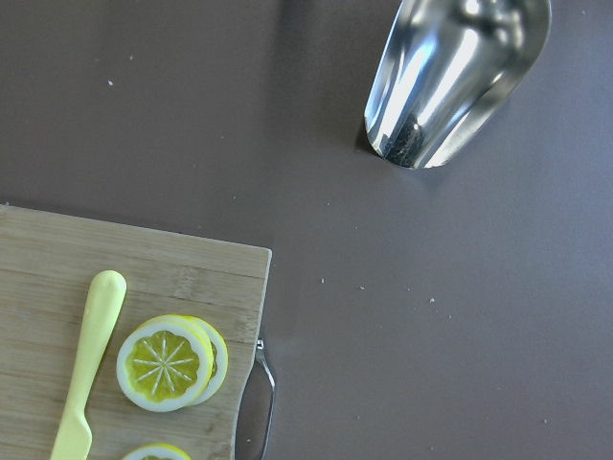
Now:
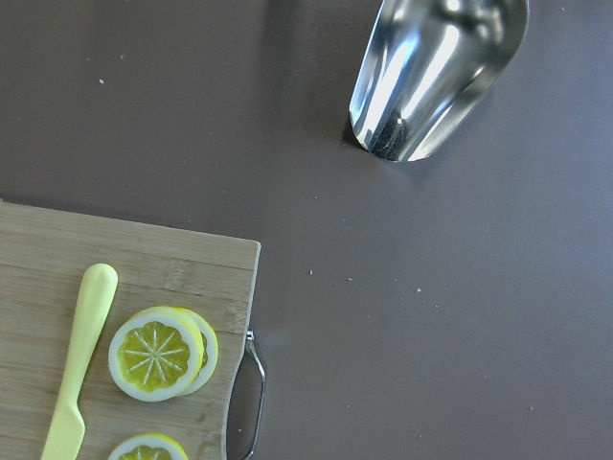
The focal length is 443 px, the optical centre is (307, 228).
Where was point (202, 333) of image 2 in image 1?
[212, 342]
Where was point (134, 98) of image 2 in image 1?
[144, 100]
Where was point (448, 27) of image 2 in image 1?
[467, 31]
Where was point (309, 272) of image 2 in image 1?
[321, 280]
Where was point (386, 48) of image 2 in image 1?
[403, 52]
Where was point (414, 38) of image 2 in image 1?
[431, 42]
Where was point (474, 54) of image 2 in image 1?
[493, 59]
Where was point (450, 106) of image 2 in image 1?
[468, 113]
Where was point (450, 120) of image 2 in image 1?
[467, 127]
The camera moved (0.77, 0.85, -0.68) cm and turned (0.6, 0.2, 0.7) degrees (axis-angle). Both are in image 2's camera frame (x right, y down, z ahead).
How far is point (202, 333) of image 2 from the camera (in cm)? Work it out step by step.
In image 1: (212, 342)
Lens distortion: small
With the camera's turn undone = (212, 342) rotated by (-0.6, -0.2, -0.7) degrees = (212, 348)
Parallax in y = 348 - 333 = 15 px
Pixels from centre = 348 - 228 = 120 px
Depth = (focal length × move down - pixels from centre × move ahead) / parallax = (443 × 0.85 - 120 × (-0.68)) / 15 = (376.55 - (-81.6)) / 15 = 458.15 / 15 = 30.5 cm
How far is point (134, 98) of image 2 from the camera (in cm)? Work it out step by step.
In image 1: (144, 100)
Lens distortion: small
With the camera's turn undone = (144, 100) rotated by (-0.6, -0.2, -0.7) degrees = (141, 107)
Parallax in y = 107 - 98 = 9 px, too small to triangulate
Depth ≈ 32.3 cm
